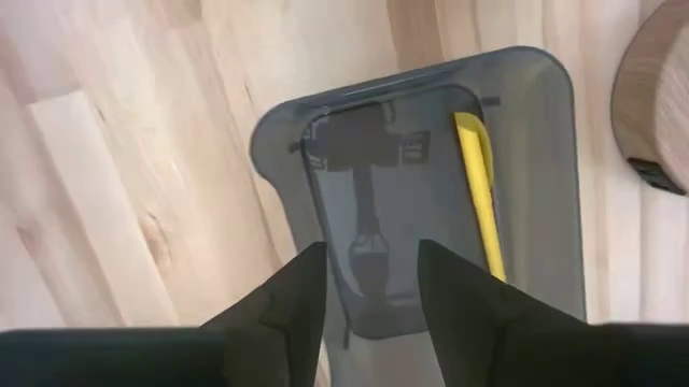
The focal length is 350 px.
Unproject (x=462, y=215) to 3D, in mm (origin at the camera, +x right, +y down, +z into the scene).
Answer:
(84, 14, 241)

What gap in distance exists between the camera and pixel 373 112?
0.738ft

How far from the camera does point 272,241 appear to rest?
9.95 inches

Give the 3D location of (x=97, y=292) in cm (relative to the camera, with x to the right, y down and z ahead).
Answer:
(-18.9, 7.6, 26.9)

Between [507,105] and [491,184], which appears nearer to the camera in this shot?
[507,105]

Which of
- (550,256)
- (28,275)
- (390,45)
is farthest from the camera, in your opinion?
(28,275)

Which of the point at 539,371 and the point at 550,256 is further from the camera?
the point at 550,256

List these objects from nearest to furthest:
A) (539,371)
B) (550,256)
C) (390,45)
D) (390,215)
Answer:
(539,371) < (550,256) < (390,45) < (390,215)

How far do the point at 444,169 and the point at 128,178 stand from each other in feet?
0.71

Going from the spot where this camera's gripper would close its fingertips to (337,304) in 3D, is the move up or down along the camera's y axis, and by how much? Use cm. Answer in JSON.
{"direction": "down", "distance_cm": 6.4}

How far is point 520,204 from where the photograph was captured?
228 mm

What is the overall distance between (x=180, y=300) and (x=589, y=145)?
31.2cm

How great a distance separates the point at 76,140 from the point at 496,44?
0.28 meters

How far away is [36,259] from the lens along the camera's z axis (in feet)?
0.86

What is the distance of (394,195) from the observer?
0.786 ft

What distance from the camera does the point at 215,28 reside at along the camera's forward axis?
8.48 inches

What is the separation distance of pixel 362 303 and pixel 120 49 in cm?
23.9

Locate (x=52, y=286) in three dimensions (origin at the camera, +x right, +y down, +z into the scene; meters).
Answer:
(-0.224, 0.070, 0.268)

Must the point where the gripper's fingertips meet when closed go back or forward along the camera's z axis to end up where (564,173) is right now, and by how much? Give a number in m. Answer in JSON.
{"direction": "forward", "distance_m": 0.048}

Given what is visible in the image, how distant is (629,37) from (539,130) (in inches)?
4.40

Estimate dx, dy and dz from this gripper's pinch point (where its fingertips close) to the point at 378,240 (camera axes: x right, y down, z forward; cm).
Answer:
(1.6, 1.3, 14.0)

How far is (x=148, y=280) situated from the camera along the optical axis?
26.4cm

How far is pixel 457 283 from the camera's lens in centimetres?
7.7

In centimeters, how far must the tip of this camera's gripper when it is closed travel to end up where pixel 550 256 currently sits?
12.9

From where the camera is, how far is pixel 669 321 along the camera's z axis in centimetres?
26.0

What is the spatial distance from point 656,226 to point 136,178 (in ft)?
1.20

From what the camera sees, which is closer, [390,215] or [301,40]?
[301,40]
